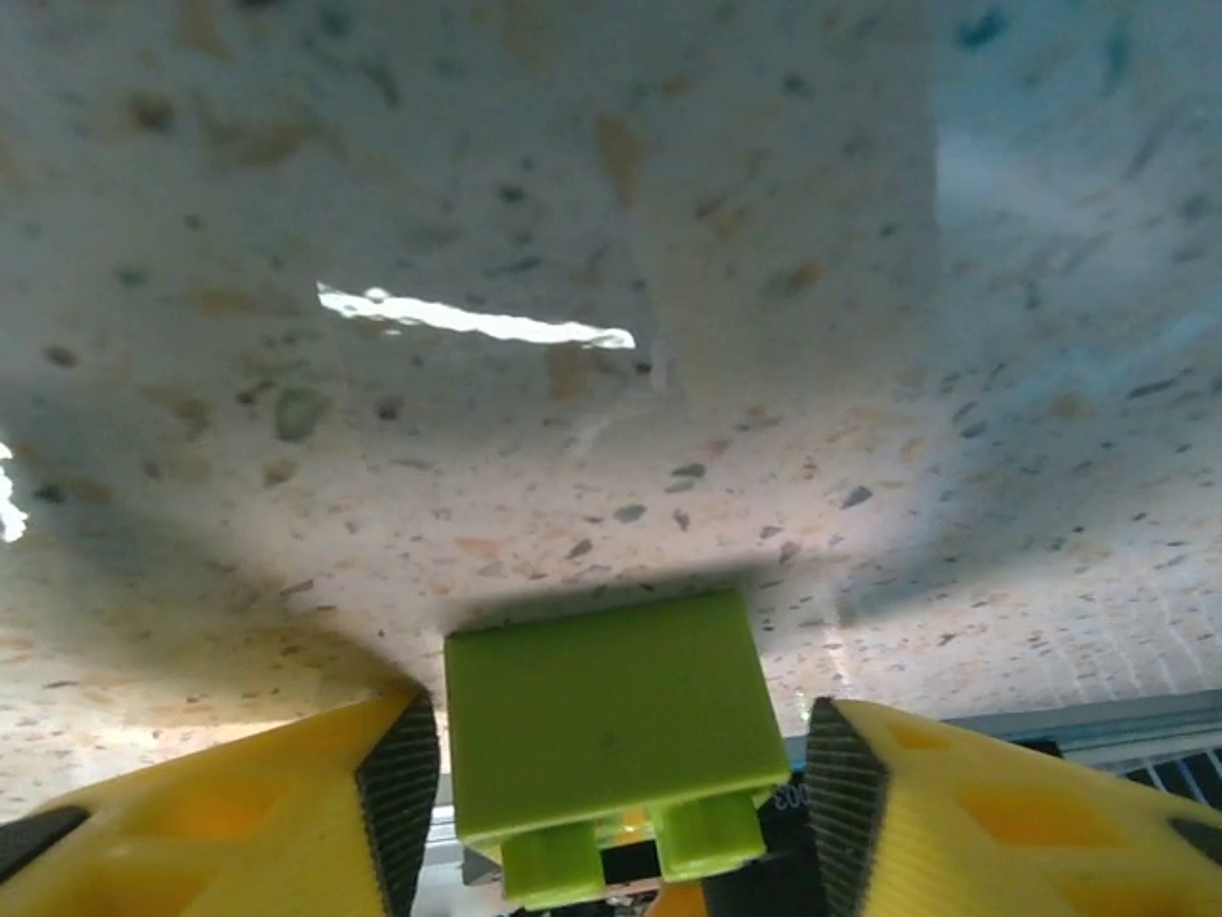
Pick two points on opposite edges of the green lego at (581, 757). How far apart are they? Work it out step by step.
Physical size ~ 3.1 cm
Opposite edges: (452, 778), (777, 727)
Apparent size = sqrt((777 - 452)**2 + (778 - 727)**2) = 329 px
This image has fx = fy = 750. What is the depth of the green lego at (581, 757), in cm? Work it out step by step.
Distance = focal length * physical size / apparent size = 750 * 3.1 / 329 = 7.1 cm
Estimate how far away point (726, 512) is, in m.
0.06
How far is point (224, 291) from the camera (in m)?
0.04
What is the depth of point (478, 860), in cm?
21.3
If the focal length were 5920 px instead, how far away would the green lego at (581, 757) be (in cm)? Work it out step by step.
Distance = focal length * physical size / apparent size = 5920 * 3.1 / 329 = 55.8 cm
